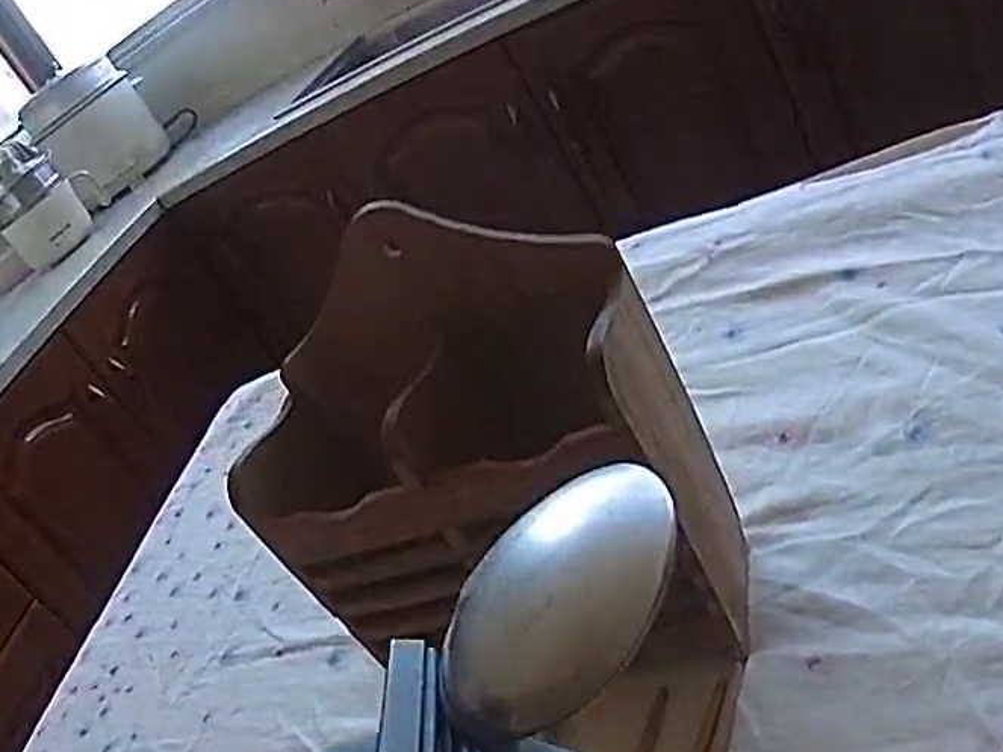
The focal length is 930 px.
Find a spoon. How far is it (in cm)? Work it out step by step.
Location: (565, 601)
Endpoints: (451, 714), (669, 496)
Size in pixels = √((669 − 451)² + (714 − 496)²) = 308 px
Real size ≈ 3.3 cm
Depth = focal length × real size / size in pixels = 930 × 3.3 / 308 = 10.0 cm
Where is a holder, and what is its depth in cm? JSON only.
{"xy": [413, 419], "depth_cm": 29.9}
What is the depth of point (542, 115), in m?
1.335
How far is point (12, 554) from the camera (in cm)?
122.5
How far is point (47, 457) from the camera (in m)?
1.316
